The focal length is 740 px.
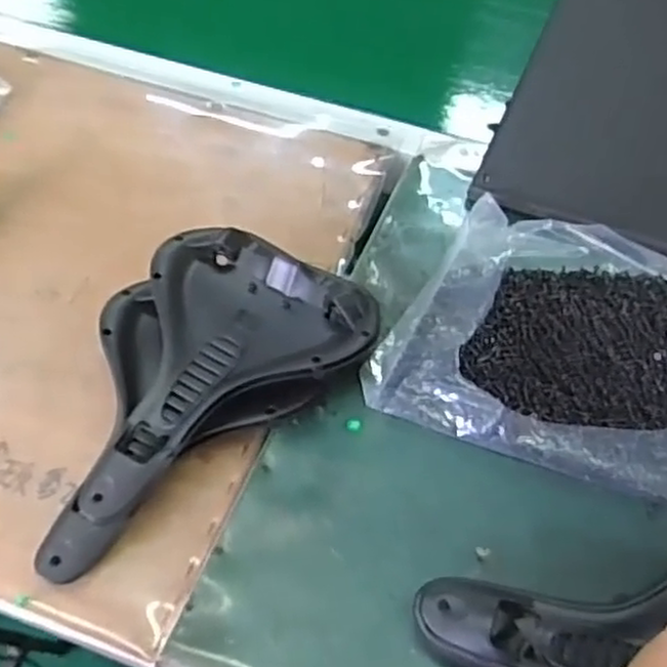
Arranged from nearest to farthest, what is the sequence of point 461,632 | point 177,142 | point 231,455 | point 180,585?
1. point 461,632
2. point 180,585
3. point 231,455
4. point 177,142

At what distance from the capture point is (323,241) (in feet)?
2.201

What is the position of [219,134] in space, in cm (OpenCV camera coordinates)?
(-10.8, -19.3, 75.2)

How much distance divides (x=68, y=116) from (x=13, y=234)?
0.160 metres

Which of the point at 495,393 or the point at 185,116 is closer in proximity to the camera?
the point at 495,393

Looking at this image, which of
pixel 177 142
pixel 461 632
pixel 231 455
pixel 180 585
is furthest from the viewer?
pixel 177 142

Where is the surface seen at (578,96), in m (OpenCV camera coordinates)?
(0.318, -0.304, 0.948)

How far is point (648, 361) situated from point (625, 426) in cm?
6.3

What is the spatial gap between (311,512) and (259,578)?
0.057m

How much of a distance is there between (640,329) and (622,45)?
0.479 m

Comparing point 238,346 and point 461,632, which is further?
point 238,346

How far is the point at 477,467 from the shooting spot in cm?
53.5

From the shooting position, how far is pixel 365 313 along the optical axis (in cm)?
56.1

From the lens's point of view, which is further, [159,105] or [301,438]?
[159,105]

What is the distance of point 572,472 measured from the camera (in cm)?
52.8

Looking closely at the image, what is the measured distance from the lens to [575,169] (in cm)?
95.9

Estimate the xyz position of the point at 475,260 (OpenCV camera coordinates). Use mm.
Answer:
(119, -59, 608)

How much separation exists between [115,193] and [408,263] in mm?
288

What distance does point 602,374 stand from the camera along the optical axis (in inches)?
22.20

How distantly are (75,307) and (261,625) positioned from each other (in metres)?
0.313

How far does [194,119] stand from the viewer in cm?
77.1

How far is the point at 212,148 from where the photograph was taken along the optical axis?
74.5cm

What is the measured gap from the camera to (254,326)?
569 mm
